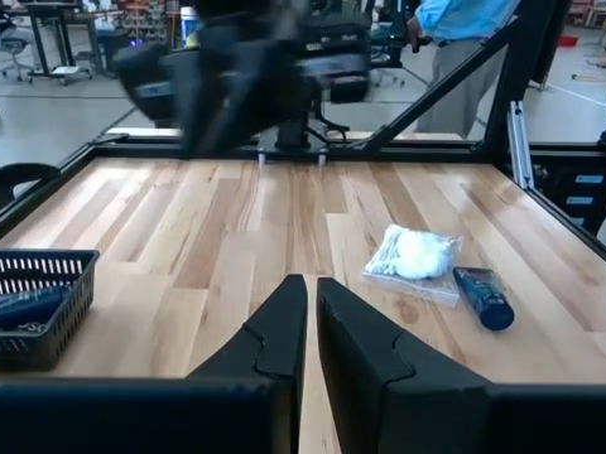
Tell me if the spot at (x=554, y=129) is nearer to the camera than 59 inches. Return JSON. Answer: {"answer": false}
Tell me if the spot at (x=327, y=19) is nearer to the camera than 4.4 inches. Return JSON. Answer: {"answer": false}
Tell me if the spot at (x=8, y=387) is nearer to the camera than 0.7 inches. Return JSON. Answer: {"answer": false}
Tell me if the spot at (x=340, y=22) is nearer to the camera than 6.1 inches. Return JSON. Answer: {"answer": false}
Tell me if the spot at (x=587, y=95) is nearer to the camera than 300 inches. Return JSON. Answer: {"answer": true}
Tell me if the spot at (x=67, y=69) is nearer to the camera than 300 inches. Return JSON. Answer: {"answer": true}
